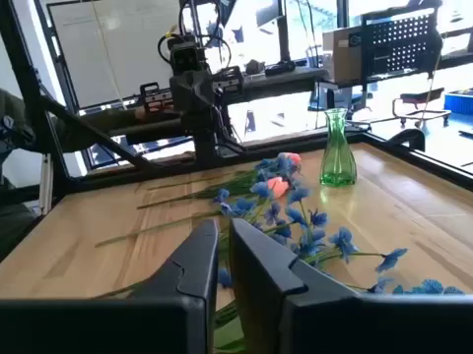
[request] To center the blue blossom at (x=391, y=257) on the gripper's axis, what sideways and vertical motion is required? Report lengths in cm.
[reply] Move the gripper 19.9 cm to the right and 14.5 cm down.
[request] How far forward of the tool tip is the blue blossom at (x=391, y=257), along the tool axis? Report lengths in cm.
[reply] About 19.8 cm.
